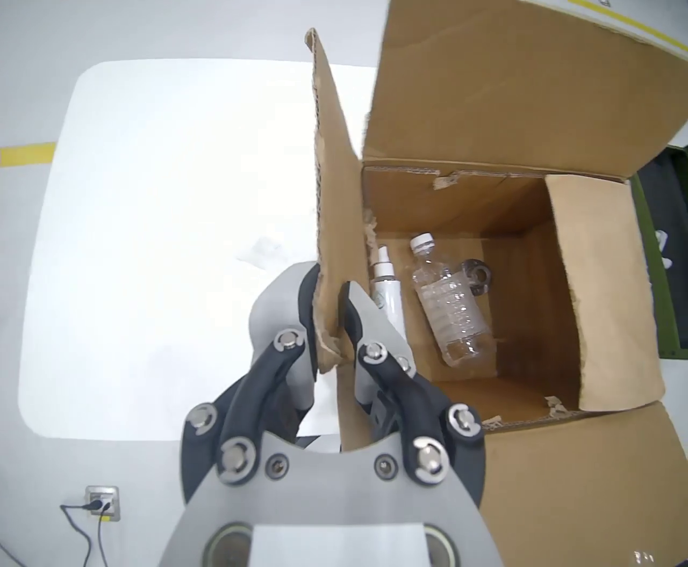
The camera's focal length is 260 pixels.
To tow the box at (512, 121) closer to the centre of the photo, which side of it should the rope be tied to, right or left? Answer: left
If you read the photo like a line of Hebrew text, does the box at (512, 121) come before or after the middle? Answer: before
